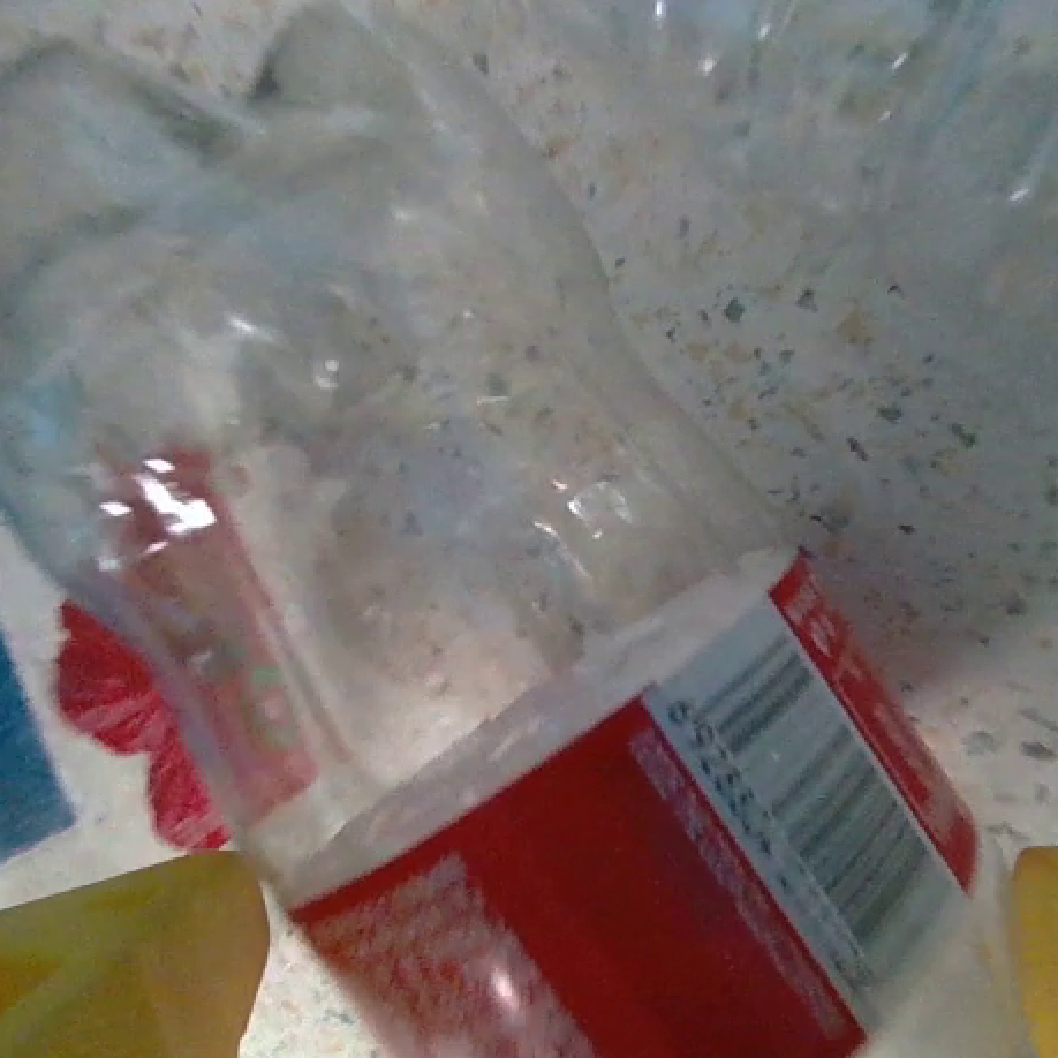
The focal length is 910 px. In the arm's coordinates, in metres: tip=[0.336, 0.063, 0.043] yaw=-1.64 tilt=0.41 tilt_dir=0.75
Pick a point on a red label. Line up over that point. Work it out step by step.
Red label: at (641, 877)
Spot straight below the gripper: (632, 897)
Error right in the picture ≈ 0.009 m
Error up in the picture ≈ 0.018 m
Picture right, in the arm's axes = (cos(yaw), sin(yaw)) = (cos(-1.64), sin(-1.64)) = (-0.069, -0.998)
Picture up, in the arm's axes = (-sin(yaw), cos(yaw)) = (0.998, -0.069)
Move = error right × picture right + error up × picture up = 0.009 × (-0.069, -0.998) + 0.018 × (0.998, -0.069) = (0.017, -0.010) m
Target = tip + move = (0.336, 0.063) + (0.017, -0.010) = (0.353, 0.053) m
Length of the move = √(0.017² + (-0.010)²) = 0.01972 m
Lined up already (within 0.02 m)? 0.01972 < 0.02, so yes
